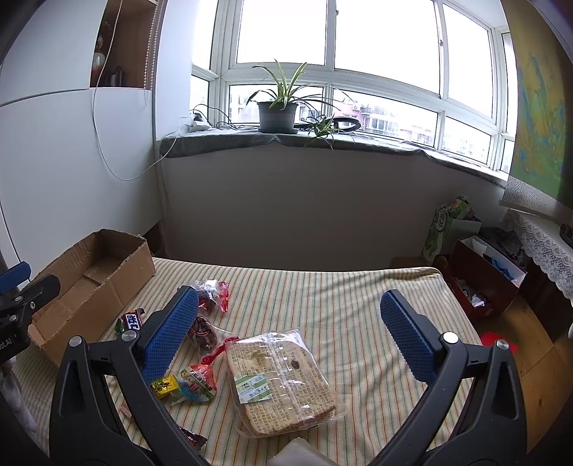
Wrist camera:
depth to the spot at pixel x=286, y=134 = 711 mm.
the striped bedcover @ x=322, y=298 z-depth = 316 mm.
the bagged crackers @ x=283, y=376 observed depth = 171 mm.
